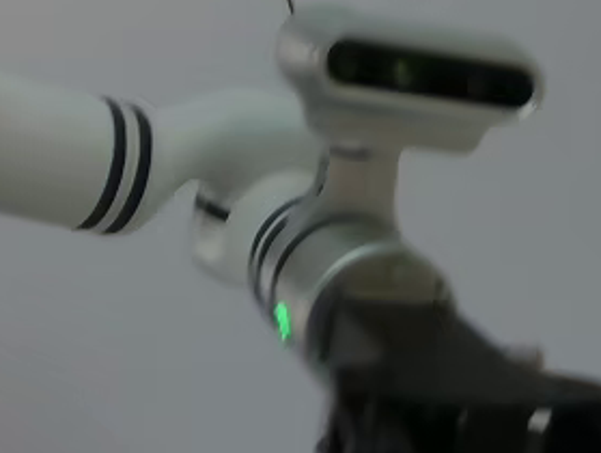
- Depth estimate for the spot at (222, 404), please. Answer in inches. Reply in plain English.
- The depth of the spot at (222, 404) is 34.9in.
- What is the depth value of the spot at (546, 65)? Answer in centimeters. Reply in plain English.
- From where the picture was taken, the spot at (546, 65) is about 88.4cm away.
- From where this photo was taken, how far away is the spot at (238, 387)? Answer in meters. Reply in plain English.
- Along the camera's viewing axis, the spot at (238, 387) is 0.887m out.
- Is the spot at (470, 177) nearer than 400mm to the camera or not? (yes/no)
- No
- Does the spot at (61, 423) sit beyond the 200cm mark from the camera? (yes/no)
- No
